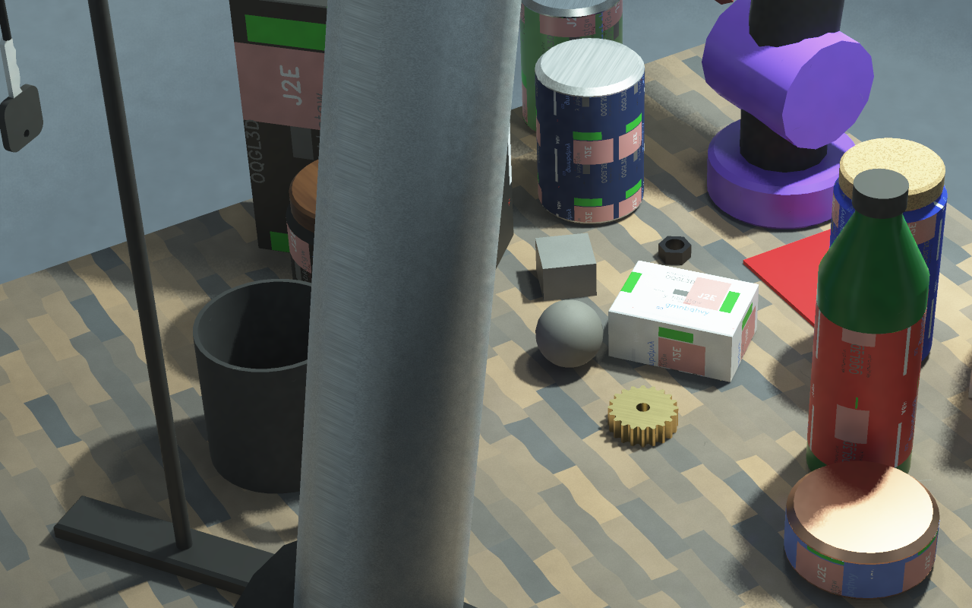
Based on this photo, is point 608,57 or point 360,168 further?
point 608,57

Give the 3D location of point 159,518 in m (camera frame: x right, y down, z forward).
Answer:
(-0.192, 0.126, 1.298)

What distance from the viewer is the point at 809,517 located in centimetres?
122.6

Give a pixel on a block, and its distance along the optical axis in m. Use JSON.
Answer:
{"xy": [566, 267], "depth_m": 1.443}

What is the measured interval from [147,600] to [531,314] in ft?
1.115

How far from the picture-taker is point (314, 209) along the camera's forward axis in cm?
136.3

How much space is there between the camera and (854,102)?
1.483m

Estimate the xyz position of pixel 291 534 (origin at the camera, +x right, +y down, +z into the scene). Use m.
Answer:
(-0.113, 0.134, 1.283)

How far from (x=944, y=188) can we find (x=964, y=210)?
1.853 meters

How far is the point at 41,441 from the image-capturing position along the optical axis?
1360mm

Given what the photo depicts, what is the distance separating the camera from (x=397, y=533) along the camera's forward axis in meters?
0.936

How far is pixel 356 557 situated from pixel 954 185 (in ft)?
7.817

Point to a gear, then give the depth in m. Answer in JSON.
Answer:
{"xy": [642, 416], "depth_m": 1.336}

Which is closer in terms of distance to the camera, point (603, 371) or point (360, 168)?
point (360, 168)

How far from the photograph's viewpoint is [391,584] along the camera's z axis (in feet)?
3.105

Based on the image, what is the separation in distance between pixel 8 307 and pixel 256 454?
27.0 cm

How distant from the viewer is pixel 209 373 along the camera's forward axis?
1277mm

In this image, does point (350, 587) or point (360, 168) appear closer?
point (360, 168)

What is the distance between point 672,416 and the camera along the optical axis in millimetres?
1336
